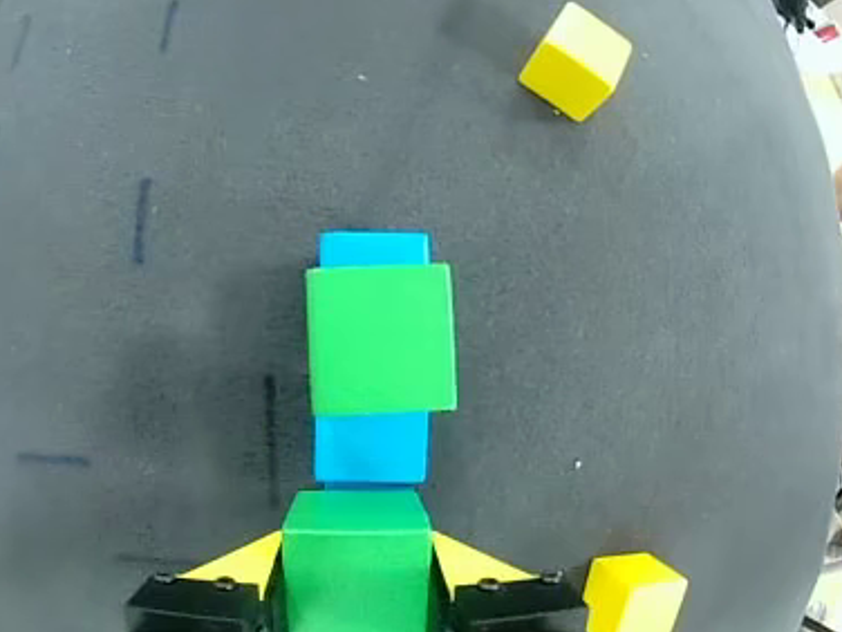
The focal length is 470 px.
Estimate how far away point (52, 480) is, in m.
0.149
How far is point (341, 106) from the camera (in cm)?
15.3
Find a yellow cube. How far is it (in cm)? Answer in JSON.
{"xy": [574, 68], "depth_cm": 13.0}
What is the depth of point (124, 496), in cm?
15.1
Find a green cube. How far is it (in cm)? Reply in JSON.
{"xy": [381, 321], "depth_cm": 9.4}
